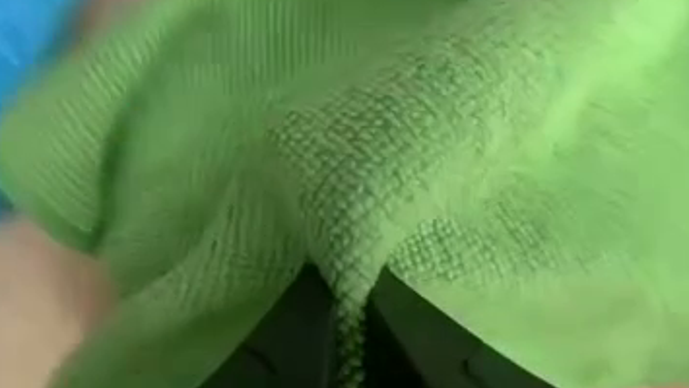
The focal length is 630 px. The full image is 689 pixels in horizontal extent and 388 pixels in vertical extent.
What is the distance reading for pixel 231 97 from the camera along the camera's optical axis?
142 millimetres

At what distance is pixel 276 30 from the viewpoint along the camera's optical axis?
14.4 centimetres

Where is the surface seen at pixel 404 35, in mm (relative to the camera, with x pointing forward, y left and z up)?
(142, -13, 35)

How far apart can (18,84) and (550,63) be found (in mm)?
122

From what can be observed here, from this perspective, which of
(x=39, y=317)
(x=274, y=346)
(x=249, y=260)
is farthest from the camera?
(x=39, y=317)

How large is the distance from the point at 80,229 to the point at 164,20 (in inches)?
2.03

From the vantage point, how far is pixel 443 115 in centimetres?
12.1

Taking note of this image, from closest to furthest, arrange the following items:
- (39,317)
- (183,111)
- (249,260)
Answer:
1. (249,260)
2. (183,111)
3. (39,317)

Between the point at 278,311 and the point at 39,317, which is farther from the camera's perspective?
the point at 39,317

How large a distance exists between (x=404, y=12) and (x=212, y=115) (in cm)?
5.0

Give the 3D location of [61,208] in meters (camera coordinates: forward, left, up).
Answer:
(0.139, 0.064, -0.003)

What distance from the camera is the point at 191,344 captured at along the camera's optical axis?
11.6 cm

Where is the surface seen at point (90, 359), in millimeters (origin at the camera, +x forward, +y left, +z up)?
(124, 51, -33)

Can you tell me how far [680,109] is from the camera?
15.2 cm

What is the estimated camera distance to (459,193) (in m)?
0.125

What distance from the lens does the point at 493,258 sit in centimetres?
13.5

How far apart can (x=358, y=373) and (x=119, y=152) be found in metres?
0.080

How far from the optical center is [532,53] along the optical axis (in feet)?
0.431

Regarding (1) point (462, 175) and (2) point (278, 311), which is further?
(1) point (462, 175)

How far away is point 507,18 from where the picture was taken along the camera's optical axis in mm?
134

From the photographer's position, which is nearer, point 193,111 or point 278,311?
point 278,311

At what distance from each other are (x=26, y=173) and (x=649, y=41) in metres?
0.142

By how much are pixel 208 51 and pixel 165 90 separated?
13 mm
